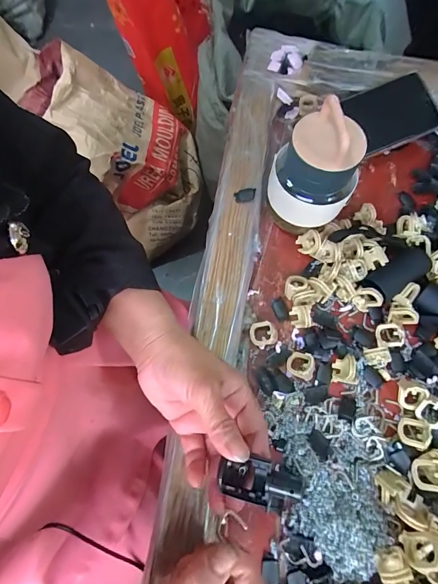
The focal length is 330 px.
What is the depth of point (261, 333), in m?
0.30
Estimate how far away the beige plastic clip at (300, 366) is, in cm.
30.0
